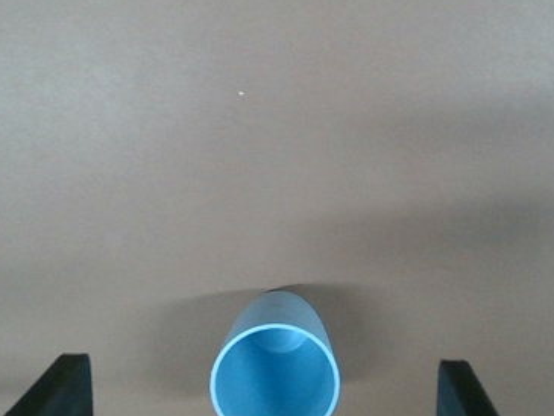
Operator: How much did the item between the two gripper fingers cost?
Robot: The photo can't tell me its price.
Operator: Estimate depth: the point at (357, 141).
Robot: about 44.3 cm
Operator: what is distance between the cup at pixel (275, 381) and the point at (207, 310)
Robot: about 7.6 cm
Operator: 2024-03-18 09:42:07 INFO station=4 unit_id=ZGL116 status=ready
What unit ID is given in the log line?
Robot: ZGL116
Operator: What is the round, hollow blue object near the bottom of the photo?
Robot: A blue cup.
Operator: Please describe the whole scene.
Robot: A plain grey-brown surface fills most of the view, with soft shadows and a tiny pale speck on it. Near the bottom edge, a blue cup sits between two dark gripper fingers that show at the lower left and lower right.
